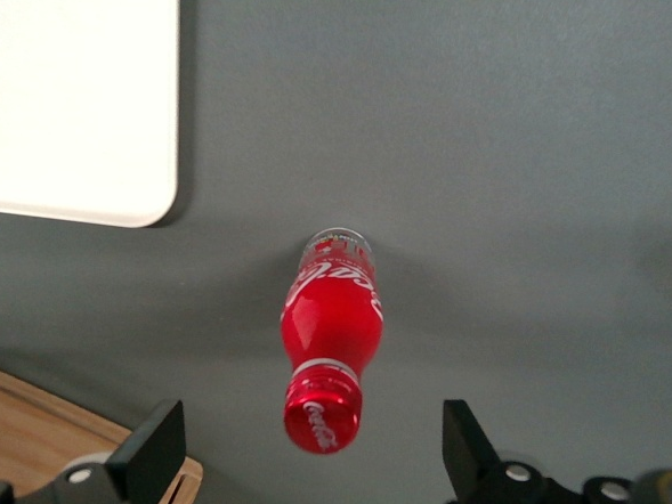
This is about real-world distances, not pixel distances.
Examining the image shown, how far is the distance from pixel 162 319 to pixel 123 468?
24.4cm

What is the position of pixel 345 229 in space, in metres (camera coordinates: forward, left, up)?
(0.312, -0.007, 0.016)

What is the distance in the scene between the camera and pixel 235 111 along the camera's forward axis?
0.290 meters

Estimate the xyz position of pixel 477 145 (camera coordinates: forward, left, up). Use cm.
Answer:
(29.5, -9.5, 7.2)

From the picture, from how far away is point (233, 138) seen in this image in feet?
0.967

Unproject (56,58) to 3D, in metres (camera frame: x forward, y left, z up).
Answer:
(0.280, 0.178, 0.124)

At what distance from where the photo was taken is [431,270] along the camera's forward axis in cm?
32.1

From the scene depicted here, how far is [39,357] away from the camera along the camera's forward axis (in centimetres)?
34.7

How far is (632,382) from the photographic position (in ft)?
1.142

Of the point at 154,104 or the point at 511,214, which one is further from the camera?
the point at 511,214

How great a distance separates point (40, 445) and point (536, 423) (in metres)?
0.384

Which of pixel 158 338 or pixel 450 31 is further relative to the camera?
pixel 158 338

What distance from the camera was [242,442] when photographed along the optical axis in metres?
0.368

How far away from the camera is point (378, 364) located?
34.4 cm

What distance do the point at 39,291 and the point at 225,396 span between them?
0.162 meters

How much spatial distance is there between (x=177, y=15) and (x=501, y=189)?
0.783 ft

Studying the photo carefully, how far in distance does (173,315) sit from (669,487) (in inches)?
12.21

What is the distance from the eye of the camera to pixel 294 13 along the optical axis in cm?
27.3

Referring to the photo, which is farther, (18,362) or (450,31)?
(18,362)

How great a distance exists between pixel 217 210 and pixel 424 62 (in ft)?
0.557

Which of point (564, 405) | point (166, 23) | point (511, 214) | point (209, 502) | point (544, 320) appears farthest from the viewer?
point (209, 502)

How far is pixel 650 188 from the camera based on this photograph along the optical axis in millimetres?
303

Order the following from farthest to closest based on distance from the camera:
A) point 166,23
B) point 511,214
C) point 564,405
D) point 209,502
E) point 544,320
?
point 209,502 > point 564,405 > point 544,320 > point 511,214 > point 166,23
